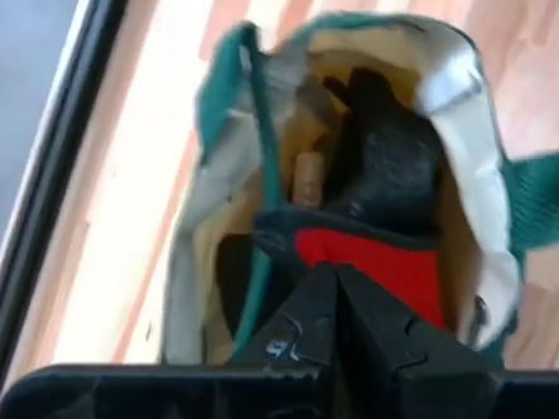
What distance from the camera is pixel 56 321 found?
34.0 cm

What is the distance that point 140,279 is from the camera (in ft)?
1.052

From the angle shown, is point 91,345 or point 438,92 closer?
point 438,92

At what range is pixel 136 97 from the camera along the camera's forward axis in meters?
0.330

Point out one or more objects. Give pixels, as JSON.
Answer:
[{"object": "wooden handle", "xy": [308, 178]}]

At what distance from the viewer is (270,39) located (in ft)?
0.990

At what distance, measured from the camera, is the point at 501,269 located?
111mm

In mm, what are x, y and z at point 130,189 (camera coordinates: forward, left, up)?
(328, 117, 15)

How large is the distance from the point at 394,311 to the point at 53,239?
0.342 meters

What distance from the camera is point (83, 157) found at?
341 mm

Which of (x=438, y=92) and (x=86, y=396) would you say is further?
(x=438, y=92)

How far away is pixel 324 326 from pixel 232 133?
0.095 metres

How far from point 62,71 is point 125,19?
2.62 inches

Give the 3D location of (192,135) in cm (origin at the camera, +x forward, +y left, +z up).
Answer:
(31.5, 6.6, 5.6)

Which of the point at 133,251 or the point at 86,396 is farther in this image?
the point at 133,251

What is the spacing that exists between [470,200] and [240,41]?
9.4 centimetres

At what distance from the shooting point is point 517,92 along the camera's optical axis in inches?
10.02

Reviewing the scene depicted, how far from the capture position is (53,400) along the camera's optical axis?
0.116ft
